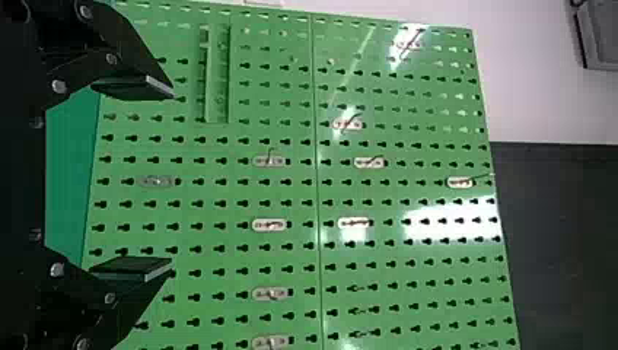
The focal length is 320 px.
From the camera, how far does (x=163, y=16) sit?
2.835 feet

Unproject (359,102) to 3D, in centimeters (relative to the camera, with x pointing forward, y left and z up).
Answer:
(92.2, -15.0, 21.8)

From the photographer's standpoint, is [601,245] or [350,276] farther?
[601,245]

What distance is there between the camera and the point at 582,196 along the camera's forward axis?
3.514 ft

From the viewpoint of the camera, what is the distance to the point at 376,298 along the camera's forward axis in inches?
32.11

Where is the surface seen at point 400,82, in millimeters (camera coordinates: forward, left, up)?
(960, -281, 290)

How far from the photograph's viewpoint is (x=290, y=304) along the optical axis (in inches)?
30.58

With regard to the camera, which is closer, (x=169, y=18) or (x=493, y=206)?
(x=169, y=18)

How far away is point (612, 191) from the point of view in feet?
3.60

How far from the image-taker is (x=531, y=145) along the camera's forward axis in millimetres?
1078

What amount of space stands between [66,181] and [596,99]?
5.977ft

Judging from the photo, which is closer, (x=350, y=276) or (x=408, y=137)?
(x=350, y=276)

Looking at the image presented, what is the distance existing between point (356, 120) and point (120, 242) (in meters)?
0.69

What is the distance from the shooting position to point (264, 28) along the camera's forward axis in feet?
2.99

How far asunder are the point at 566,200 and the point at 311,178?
0.89m

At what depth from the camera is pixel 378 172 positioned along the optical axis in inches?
34.92

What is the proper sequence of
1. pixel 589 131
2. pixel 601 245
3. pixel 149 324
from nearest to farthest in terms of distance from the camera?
1. pixel 149 324
2. pixel 601 245
3. pixel 589 131

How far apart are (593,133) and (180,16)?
60.12 inches

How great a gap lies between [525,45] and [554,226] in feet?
2.35

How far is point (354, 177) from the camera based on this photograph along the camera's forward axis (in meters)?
0.87

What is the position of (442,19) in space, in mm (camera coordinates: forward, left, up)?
(1184, -509, 597)

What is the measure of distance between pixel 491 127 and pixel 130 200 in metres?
1.17

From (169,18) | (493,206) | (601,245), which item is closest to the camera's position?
(169,18)
